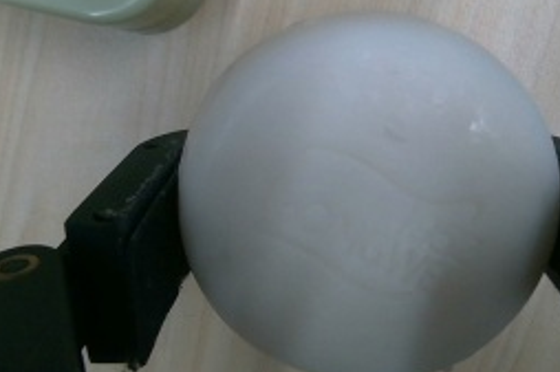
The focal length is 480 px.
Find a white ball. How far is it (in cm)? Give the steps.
Location: (369, 183)
Edges: (181, 199), (558, 199)
Size in pixels = 558 - 181 = 377 px
True size: about 6.1 cm
Depth = focal length * true size / size in pixels = 480 * 6.1 / 377 = 7.8 cm
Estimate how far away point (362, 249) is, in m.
0.07
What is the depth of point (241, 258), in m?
0.08
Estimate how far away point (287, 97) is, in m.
0.07
